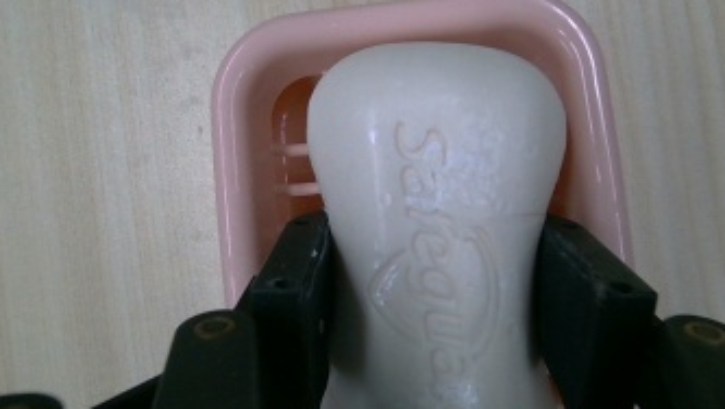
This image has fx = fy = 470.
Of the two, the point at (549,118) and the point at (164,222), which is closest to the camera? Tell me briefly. The point at (549,118) is nearer.
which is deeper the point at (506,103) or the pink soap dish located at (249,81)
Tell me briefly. I think the pink soap dish located at (249,81).
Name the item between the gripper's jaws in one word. Soap
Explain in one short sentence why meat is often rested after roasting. Resting helps the meat keep more of its juices when it is cut.
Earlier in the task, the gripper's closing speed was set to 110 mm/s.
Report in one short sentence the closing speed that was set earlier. The closing speed was set to 110 mm/s.
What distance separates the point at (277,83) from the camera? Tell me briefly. Looks like 104 millimetres.
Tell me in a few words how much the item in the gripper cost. Can't tell from the photo
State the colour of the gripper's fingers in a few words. Black
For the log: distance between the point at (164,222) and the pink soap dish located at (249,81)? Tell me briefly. About 57 millimetres, straight-line.
